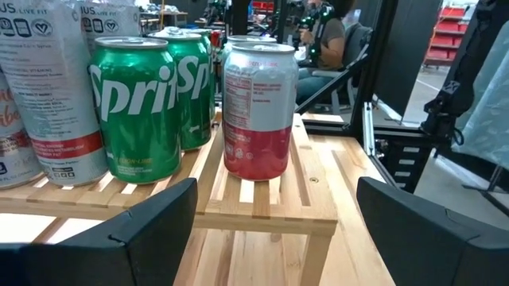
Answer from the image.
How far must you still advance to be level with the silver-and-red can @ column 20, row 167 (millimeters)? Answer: ~104 millimeters
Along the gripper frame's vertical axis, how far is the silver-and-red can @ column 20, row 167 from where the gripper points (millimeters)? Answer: Down by 38 millimeters
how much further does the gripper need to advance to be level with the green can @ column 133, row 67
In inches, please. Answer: ~3.9 inches
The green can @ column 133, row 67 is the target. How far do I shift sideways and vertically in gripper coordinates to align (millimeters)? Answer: Left by 101 millimeters, up by 44 millimeters
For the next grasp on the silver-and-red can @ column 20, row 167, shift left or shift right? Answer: Left
